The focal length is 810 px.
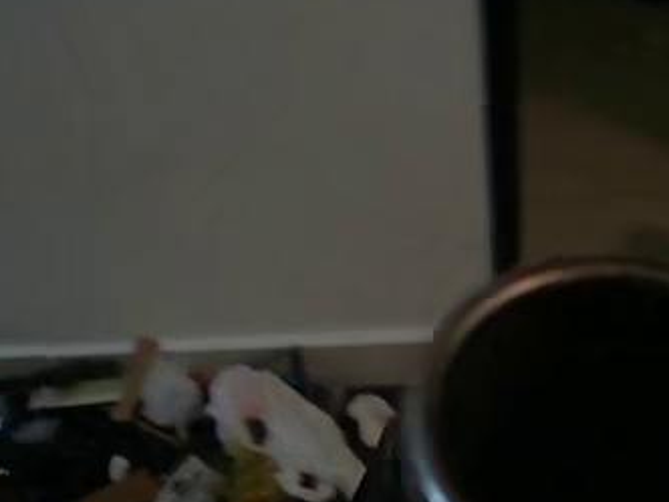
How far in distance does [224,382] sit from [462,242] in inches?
11.09

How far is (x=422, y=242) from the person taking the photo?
2.682ft

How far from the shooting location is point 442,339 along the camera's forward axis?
0.078 m

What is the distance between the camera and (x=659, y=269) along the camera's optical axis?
80mm

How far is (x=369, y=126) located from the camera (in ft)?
2.415

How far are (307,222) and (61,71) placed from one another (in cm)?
25.5

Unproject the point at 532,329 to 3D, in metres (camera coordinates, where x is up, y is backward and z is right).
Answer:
(-0.008, -0.083, 0.021)

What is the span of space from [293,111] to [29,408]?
44.7cm

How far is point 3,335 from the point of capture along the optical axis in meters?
0.969

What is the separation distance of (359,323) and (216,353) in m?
0.172

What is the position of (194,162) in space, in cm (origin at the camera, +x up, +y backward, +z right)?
(8.1, -78.2, -13.1)

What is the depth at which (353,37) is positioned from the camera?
683mm

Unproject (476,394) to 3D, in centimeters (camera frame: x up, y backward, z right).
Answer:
(-1.5, -8.3, 1.5)

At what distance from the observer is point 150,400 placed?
2.837 feet

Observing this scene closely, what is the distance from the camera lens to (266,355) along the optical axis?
3.042ft

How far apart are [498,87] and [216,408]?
0.419 metres

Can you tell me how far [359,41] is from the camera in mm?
685

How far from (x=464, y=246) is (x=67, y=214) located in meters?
0.399
